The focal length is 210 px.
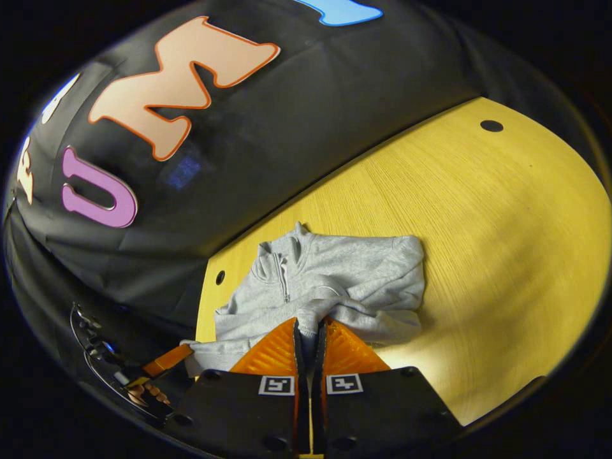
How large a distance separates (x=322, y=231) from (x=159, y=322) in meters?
0.960

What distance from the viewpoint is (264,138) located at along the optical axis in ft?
1.278

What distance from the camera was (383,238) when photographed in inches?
10.85

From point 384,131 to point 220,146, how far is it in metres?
0.364

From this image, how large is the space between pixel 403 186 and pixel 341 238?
165mm

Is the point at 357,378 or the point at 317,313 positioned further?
the point at 317,313

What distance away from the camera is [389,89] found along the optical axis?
0.299 metres

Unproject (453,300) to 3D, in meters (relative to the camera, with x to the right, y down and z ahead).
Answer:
(0.184, 0.099, 0.192)

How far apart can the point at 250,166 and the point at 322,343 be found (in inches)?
17.25

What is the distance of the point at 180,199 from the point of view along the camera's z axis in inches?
18.56

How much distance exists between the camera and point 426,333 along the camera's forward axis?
7.51 inches

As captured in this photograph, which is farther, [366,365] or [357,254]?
[357,254]

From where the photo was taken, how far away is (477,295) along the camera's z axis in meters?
0.171

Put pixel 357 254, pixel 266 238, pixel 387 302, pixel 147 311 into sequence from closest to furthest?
1. pixel 387 302
2. pixel 357 254
3. pixel 266 238
4. pixel 147 311

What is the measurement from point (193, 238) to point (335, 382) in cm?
65.1

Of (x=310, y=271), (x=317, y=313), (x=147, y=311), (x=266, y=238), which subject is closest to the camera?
(x=317, y=313)

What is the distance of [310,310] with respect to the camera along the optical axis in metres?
0.129

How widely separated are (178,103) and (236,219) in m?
0.395

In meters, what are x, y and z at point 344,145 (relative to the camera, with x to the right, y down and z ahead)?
(0.085, -0.214, 0.415)

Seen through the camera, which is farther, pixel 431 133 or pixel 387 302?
pixel 431 133

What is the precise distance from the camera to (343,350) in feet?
0.293

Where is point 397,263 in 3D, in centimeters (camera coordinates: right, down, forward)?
(11.4, 4.8, 23.3)

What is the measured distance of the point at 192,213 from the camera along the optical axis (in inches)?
20.49
